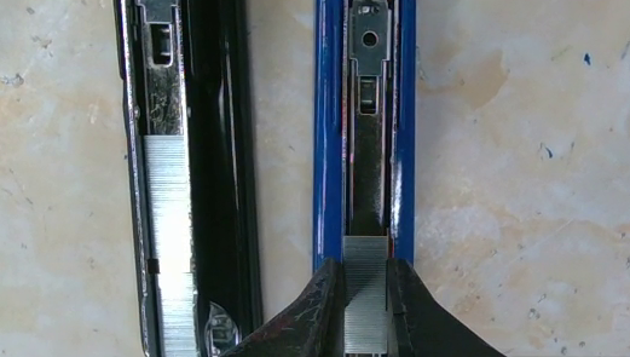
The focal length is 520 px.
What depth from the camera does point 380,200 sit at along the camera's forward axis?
148mm

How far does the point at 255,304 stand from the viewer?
7.29 inches

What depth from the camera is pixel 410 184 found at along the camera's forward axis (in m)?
0.15

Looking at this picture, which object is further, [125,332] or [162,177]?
[125,332]

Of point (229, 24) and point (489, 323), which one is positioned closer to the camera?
point (229, 24)

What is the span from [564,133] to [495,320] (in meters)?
0.07

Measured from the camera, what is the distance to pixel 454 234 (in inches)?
7.19

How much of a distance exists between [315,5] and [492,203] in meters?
0.09

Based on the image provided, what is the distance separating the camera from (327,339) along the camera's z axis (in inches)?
3.52

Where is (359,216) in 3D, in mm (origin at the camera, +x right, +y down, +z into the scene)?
(13, 11, 149)

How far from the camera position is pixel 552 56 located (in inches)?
6.73

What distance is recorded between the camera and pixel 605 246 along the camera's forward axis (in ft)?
0.59

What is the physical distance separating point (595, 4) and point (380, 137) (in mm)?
92

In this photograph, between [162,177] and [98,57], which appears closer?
[162,177]

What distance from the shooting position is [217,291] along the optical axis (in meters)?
0.17

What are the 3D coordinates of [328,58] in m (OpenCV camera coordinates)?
(0.004, -0.033, 0.146)

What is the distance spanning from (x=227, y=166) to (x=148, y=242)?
33 mm

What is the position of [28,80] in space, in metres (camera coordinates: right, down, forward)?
(-0.091, -0.031, 0.183)

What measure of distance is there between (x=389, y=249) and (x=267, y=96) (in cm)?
6.8

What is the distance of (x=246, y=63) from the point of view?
0.581ft

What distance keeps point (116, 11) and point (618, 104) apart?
161 mm
